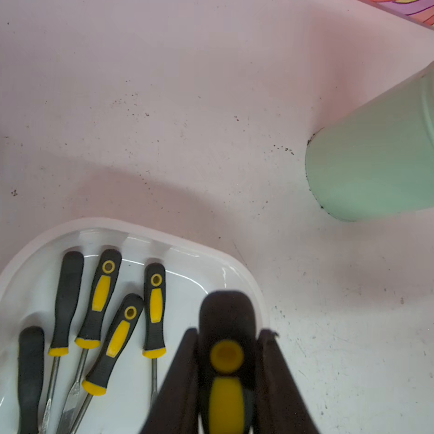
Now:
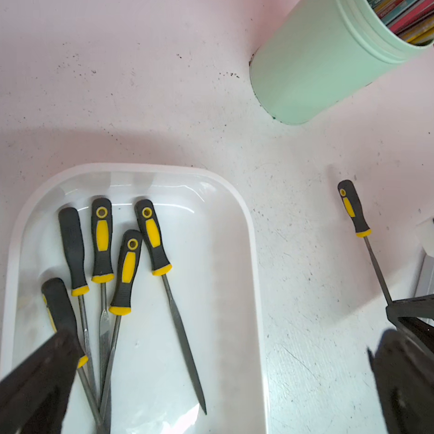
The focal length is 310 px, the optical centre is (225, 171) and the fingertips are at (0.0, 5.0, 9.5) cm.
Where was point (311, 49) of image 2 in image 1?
[382, 150]
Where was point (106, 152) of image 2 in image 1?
[134, 199]
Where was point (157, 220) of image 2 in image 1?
[165, 291]
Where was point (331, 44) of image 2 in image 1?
[407, 152]
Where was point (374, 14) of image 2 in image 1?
out of view
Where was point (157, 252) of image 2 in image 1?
[154, 330]
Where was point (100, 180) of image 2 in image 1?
[118, 232]
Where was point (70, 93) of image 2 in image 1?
[118, 129]
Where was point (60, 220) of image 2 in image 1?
[63, 263]
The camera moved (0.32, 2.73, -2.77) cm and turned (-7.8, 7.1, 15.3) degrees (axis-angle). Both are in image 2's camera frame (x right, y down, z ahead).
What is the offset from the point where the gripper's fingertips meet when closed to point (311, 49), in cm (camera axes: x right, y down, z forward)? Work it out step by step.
In image 1: (382, 150)
Lens distortion: small, but non-square pixels can throw off triangulation
Estimated depth ≈ 28.1 cm
Right of the camera ≈ 7.9 cm
Down from the camera ≈ -10.4 cm
Offset = (right, down, depth) − fingertips = (7.9, -10.4, 28.1) − (0.0, 5.0, 9.5) = (7.9, -15.4, 18.6) cm
If I closed now, would that point be between the fingertips? no
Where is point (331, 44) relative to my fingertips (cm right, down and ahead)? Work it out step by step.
In image 1: (407, 152)
Lens distortion: small, but non-square pixels can throw off triangulation
Estimated depth ≈ 26.5 cm
Right of the camera ≈ 9.1 cm
Down from the camera ≈ -10.2 cm
Offset = (right, down, depth) − fingertips = (9.1, -10.2, 26.5) − (0.0, 5.0, 9.5) = (9.1, -15.2, 17.0) cm
If I closed now, would that point be between the fingertips? no
